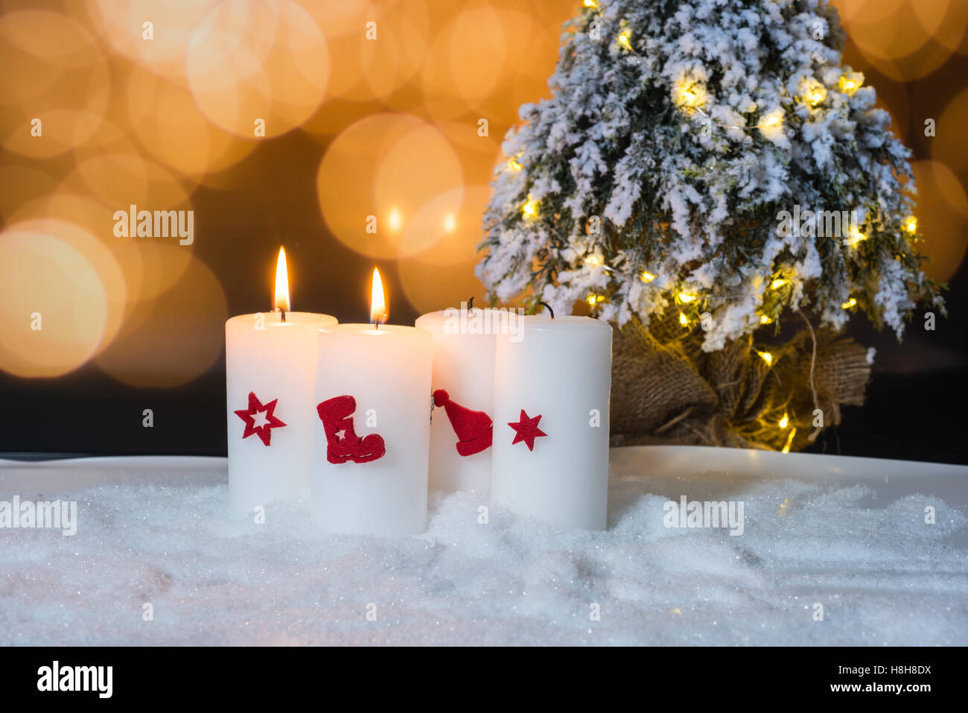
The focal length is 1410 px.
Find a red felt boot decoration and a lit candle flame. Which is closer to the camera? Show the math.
Red felt boot decoration: pixel (348, 439), depth ≈ 67.8 cm
Lit candle flame: pixel (281, 283), depth ≈ 75.1 cm
Compare the depths: 67.8 < 75.1
Closer: red felt boot decoration
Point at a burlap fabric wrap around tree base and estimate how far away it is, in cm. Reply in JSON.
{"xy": [729, 387], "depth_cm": 100.4}
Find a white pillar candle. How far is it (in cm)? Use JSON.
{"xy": [371, 430], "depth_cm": 68.2}
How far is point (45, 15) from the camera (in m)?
1.167
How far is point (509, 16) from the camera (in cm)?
120.1
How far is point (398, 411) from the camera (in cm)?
68.4
